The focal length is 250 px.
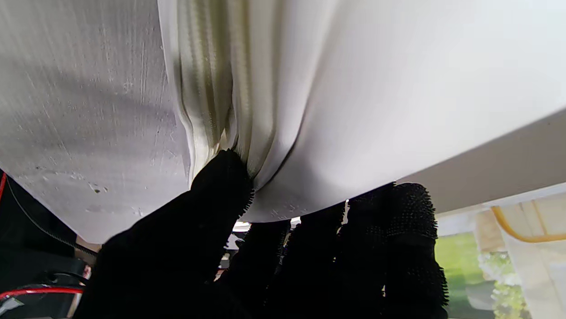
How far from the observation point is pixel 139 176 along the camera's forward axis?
1.004 ft

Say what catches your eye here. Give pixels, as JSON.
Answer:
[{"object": "white fabric", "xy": [340, 94]}]

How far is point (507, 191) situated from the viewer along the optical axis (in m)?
0.402

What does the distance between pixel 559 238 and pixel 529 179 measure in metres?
0.178

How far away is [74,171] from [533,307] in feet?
2.445

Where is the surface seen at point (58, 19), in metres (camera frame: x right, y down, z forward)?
(-0.115, -0.071, 0.125)

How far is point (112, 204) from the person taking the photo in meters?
0.375

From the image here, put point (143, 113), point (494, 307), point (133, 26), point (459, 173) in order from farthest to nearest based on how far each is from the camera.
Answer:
point (494, 307)
point (459, 173)
point (143, 113)
point (133, 26)

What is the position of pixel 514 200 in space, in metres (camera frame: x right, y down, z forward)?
(0.439, 0.078, 0.470)

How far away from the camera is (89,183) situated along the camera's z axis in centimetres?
30.5

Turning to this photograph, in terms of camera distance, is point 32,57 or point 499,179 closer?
point 32,57

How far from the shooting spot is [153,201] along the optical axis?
0.381 metres

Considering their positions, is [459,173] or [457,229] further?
[457,229]

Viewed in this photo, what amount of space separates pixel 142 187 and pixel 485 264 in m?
0.641

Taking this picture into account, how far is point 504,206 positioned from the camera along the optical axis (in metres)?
0.486

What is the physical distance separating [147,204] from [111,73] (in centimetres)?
28.5

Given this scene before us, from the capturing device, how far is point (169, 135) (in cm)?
23.0

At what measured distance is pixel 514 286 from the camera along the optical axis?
0.454 m
